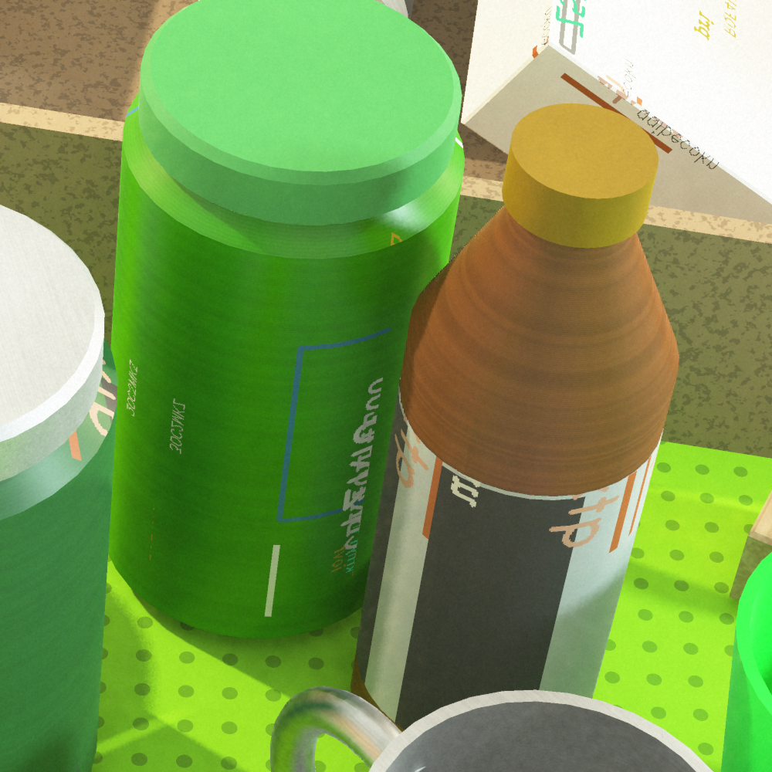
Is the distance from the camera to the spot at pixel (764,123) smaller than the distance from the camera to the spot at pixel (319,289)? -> no
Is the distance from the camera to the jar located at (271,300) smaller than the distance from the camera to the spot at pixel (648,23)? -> yes
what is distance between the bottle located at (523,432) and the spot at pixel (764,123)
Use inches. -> The segment joining the bottle located at (523,432) and the spot at pixel (764,123) has a length of 9.7 inches.
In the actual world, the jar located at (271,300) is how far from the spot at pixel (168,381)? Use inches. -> The jar located at (271,300) and the spot at pixel (168,381) sit about 1.6 inches from each other.
